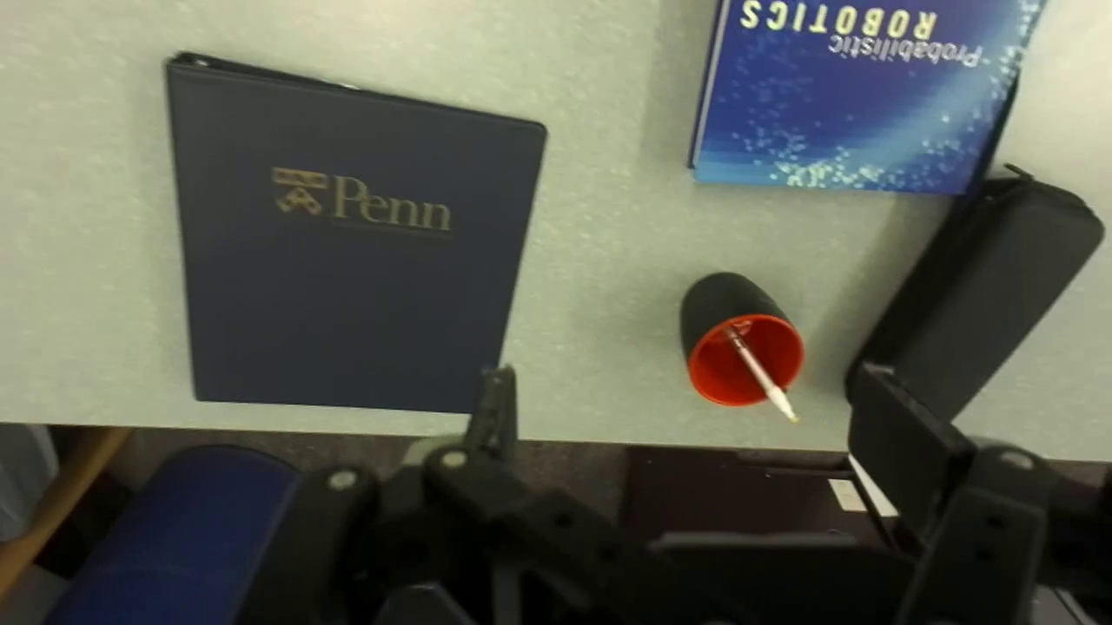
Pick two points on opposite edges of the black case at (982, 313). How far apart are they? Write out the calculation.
Actual span ≈ 10.1 cm
Edge pixels: (918, 264), (1019, 342)
Apparent span = √((1019 - 918)² + (342 - 264)²) = 128 px
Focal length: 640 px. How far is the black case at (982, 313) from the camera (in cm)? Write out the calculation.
Distance = focal length × actual span / apparent span = 640 × 10.1 / 128 = 50.5 cm
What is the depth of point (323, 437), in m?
1.642
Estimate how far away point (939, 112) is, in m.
0.450
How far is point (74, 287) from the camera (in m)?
0.541
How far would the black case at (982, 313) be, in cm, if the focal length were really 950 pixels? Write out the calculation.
Distance = focal length × actual span / apparent span = 950 × 10.1 / 128 = 75.0 cm
